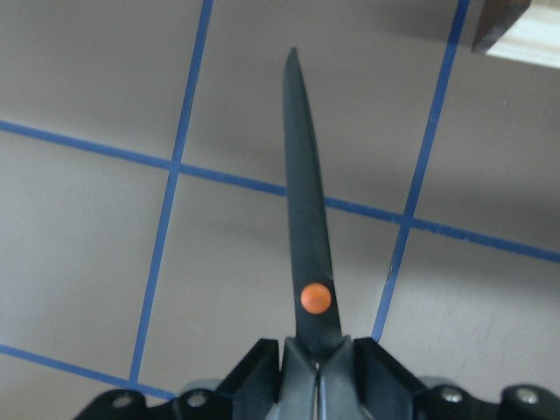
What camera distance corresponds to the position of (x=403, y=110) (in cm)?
39.8

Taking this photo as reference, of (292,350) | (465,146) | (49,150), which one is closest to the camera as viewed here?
(292,350)

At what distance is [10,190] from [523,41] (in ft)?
1.637

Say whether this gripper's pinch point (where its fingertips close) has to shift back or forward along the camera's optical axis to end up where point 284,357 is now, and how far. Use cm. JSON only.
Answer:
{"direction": "back", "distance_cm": 1.8}

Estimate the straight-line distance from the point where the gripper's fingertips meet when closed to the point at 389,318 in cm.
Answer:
27.7

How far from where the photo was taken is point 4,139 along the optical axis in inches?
16.89

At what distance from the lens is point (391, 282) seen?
1.350 feet

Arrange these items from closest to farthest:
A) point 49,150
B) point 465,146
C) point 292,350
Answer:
point 292,350 < point 465,146 < point 49,150

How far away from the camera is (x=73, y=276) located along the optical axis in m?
0.436

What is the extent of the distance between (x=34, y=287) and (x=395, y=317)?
38.7cm

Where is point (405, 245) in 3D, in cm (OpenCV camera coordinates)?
(12.3, 3.6, 40.8)

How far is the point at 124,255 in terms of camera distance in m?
0.430

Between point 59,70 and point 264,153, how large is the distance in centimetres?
23.2

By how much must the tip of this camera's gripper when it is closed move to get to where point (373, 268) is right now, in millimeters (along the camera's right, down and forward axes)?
(79, 1, 251)

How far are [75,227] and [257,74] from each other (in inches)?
9.85

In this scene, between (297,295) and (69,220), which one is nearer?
(297,295)

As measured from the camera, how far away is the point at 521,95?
388 mm

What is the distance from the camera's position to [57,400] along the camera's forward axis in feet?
1.470

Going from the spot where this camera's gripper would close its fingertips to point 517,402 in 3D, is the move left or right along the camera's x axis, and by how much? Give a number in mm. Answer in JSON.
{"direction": "right", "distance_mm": 44}

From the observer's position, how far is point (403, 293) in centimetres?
41.2

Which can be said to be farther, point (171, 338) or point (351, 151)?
point (171, 338)

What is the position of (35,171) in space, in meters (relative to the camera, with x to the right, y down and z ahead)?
(-0.264, -0.040, 0.429)

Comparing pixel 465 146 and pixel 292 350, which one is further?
pixel 465 146

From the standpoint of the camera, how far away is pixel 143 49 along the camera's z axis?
0.412 metres

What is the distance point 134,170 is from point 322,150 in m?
0.196

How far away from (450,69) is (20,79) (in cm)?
43.9

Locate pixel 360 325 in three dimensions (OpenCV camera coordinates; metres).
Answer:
(0.079, 0.119, 0.417)
